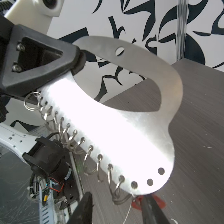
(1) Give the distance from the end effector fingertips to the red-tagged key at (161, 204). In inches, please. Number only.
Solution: 1.2
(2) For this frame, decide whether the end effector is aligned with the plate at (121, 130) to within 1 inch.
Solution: No.
